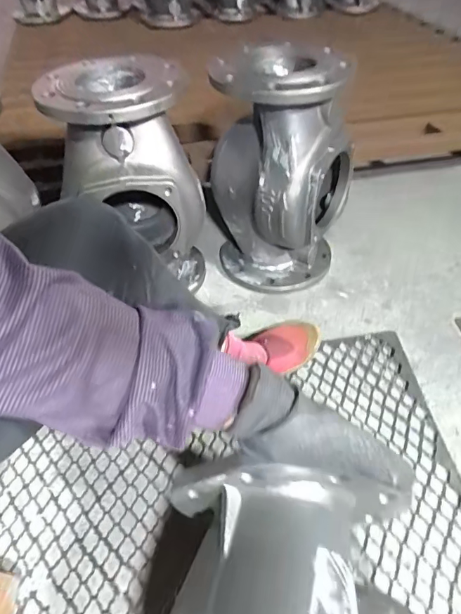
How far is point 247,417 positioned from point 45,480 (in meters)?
0.42

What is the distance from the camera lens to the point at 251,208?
0.81 m

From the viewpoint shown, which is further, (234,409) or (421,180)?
(421,180)

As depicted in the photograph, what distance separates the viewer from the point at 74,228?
0.39 metres

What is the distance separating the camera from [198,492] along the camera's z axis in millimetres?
413

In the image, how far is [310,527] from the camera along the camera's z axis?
0.35 metres

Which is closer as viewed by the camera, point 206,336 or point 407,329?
point 206,336

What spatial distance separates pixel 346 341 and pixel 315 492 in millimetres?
433

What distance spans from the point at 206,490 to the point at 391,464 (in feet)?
0.51

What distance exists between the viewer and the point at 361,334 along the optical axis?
801 millimetres

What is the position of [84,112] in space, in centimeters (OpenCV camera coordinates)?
(-18.4, -24.6, 59.4)

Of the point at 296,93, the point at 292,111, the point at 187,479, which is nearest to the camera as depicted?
the point at 187,479

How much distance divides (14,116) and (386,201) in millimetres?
922

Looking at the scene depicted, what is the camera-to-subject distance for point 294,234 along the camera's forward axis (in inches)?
31.16

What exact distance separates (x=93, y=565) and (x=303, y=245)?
579mm

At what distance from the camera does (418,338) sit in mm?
787

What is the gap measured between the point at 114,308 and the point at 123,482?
40.1 centimetres

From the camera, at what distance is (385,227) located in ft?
3.39

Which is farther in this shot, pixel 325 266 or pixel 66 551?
pixel 325 266

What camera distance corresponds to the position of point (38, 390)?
272 millimetres

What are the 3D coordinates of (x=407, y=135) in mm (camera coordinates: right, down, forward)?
(408, -394, 1081)

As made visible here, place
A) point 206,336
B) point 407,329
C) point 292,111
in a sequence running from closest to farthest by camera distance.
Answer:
point 206,336 → point 292,111 → point 407,329

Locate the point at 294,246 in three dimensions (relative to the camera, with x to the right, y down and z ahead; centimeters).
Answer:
(11.5, -10.7, 83.8)
